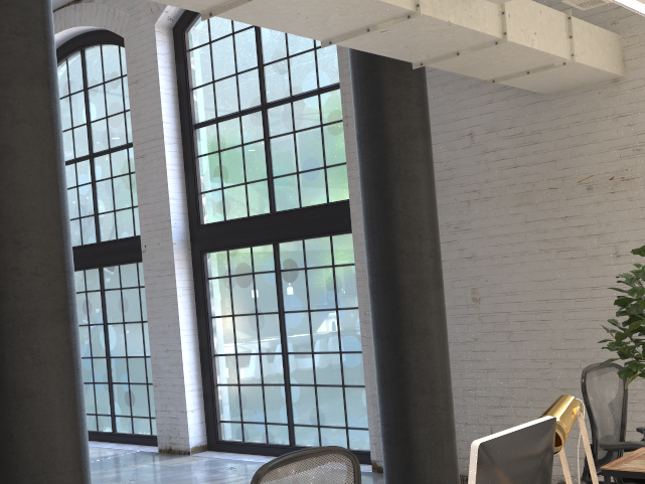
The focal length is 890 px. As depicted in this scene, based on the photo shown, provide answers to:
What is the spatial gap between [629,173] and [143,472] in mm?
5347

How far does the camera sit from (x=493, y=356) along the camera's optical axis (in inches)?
285

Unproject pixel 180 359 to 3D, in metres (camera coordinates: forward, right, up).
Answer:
(9.67, -1.56, -1.29)

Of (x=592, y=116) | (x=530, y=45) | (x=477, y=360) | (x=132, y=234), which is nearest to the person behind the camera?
(x=530, y=45)

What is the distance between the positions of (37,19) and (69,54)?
25.5ft

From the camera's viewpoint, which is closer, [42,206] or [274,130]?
[42,206]

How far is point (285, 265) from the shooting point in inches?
358

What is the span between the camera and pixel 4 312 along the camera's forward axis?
3727mm

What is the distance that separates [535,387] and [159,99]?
5216mm

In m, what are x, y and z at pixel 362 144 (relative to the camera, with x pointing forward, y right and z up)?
(6.29, 0.28, 0.68)

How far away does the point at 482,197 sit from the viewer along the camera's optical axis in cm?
729

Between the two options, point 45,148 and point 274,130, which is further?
point 274,130

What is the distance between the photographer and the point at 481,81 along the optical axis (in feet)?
23.9

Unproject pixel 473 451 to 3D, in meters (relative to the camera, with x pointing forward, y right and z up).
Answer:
(2.47, 0.42, -0.58)

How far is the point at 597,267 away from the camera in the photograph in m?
6.69

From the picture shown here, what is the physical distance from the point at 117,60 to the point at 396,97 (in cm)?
564

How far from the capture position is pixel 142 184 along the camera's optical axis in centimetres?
1004

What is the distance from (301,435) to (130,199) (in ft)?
12.0

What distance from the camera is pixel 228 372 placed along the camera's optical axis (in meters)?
9.65

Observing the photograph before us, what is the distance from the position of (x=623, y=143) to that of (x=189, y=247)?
4.99 meters

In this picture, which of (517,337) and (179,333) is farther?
(179,333)

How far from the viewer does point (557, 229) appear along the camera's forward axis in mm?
6883

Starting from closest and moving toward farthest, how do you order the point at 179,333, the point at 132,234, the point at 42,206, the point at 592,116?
the point at 42,206 < the point at 592,116 < the point at 179,333 < the point at 132,234
